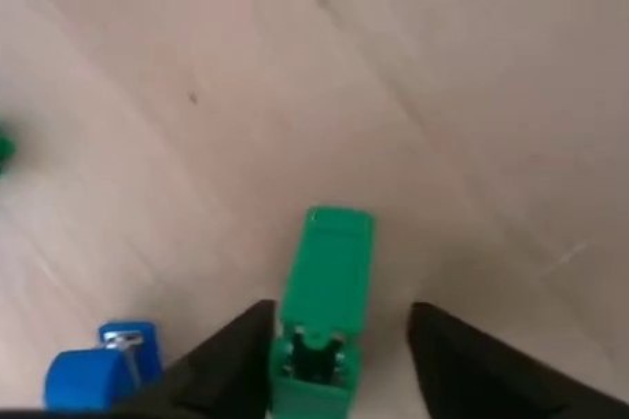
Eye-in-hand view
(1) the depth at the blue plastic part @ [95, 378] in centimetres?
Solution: The blue plastic part @ [95, 378] has a depth from the camera of 9.9 cm.
